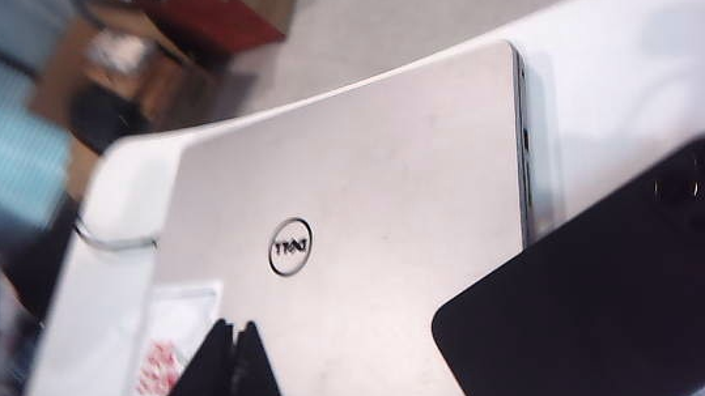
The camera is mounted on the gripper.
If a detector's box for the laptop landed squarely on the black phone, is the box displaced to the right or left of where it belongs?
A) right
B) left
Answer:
A
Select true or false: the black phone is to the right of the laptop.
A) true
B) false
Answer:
A
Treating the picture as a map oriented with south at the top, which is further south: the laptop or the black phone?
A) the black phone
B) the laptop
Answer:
B
